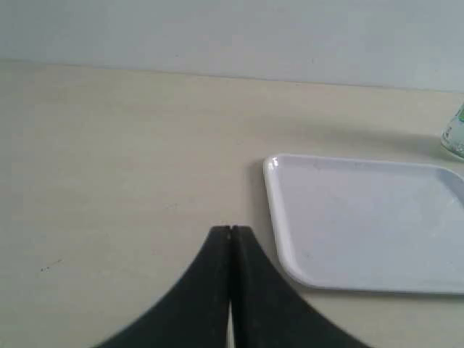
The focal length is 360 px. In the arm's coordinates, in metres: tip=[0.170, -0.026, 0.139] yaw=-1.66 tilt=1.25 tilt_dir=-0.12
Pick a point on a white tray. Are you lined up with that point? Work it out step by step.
White tray: pixel (370, 225)
Where the gripper would land if it went straight down: below the image
Gap right in the image ≈ 0.172 m
Gap up in the image ≈ 0.189 m
Image right, in the arm's axes = (cos(yaw), sin(yaw)) = (cos(-1.66), sin(-1.66)) = (-0.089, -0.996)
Image up, in the arm's axes = (-sin(yaw), cos(yaw)) = (0.996, -0.089)
Move = gap right · image right + gap up · image up = 0.172 · (-0.089, -0.996) + 0.189 · (0.996, -0.089) = (0.173, -0.188) m
Target = tip + move = (0.170, -0.026) + (0.173, -0.188) = (0.343, -0.214) m
Length of the move = √(0.173² + (-0.188)²) = 0.255 m
Lined up (within 0.02 m)? 0.255 ≥ 0.02, so no
